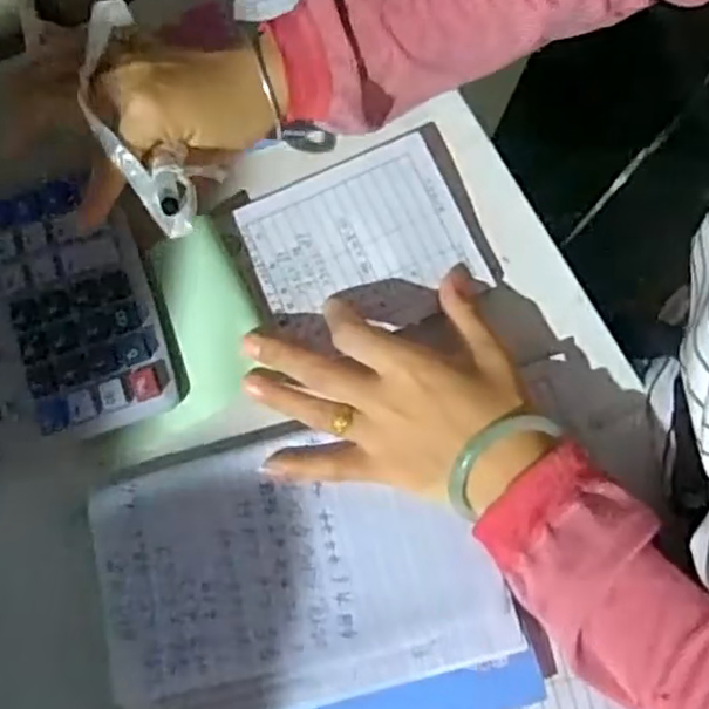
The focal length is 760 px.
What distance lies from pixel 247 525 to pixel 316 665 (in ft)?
0.256

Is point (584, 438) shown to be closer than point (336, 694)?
No

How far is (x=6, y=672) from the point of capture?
403 millimetres

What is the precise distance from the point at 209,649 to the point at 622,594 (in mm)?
201

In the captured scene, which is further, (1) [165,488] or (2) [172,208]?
(1) [165,488]

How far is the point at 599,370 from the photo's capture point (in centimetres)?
45.7

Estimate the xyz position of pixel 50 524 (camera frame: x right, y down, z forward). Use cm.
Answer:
(-17.5, 9.7, 42.4)

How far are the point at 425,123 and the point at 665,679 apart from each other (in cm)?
32.7

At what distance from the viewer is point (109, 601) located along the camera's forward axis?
0.396 m

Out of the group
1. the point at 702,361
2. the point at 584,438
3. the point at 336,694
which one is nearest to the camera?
the point at 702,361

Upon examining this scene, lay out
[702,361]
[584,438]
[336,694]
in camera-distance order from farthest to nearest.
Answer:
[584,438], [336,694], [702,361]

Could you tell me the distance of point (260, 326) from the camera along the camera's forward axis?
0.434 m

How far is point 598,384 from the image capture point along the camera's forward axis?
454 mm

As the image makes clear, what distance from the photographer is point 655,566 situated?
1.203ft

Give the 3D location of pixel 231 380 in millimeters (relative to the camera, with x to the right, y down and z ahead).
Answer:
(-71, 15, 431)

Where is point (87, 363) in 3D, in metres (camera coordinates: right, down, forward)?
(-0.150, 0.005, 0.414)

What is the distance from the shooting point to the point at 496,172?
483 millimetres

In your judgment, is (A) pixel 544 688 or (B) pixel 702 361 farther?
(A) pixel 544 688

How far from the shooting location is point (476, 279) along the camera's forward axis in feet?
1.485

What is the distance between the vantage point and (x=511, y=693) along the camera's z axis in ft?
1.344

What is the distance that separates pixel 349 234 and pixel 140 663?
0.856ft

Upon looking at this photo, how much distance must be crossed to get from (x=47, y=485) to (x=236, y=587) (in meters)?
0.125

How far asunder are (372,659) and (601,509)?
0.137 m
